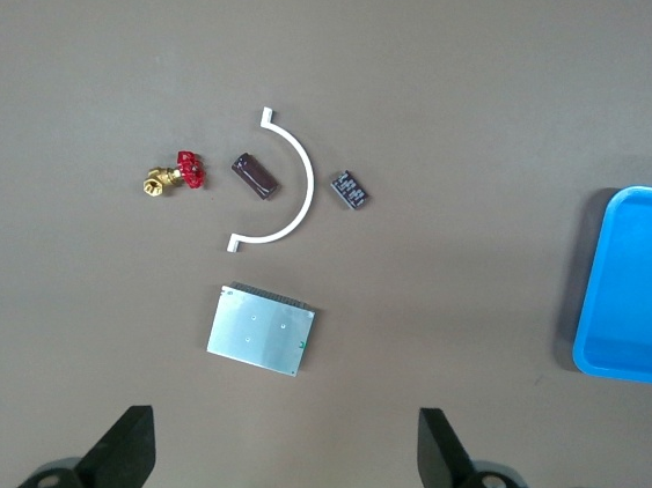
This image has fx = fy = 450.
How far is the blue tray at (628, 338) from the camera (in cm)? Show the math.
Actual span ≈ 26.4 cm
Edges: (627, 189), (627, 379)
Span in the image = 379 - 189 = 190 px
Distance = focal length × actual span / span in the image = 450 × 26.4 / 190 = 62.5 cm
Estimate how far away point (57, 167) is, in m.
0.623
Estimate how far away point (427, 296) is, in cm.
63.8
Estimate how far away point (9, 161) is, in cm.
62.4
